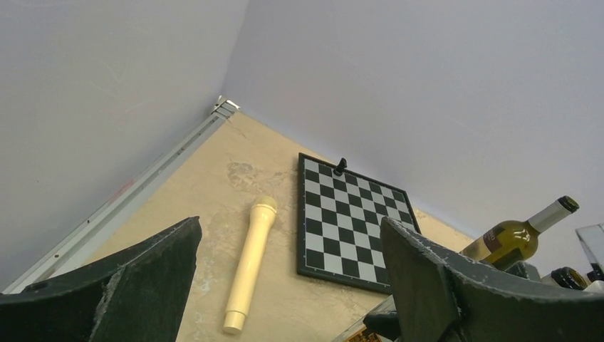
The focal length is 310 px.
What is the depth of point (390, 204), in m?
0.749
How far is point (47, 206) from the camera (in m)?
0.379
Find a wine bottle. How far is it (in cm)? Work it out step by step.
Pixel: (506, 246)
Opposite edges: (515, 221), (532, 256)
Apparent size = √((532 - 515)² + (256 - 221)²) = 39 px
Actual size ≈ 6.5 cm
Depth = focal length · actual size / apparent size = 310 · 6.5 / 39 = 51.7 cm
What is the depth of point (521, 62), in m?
0.614
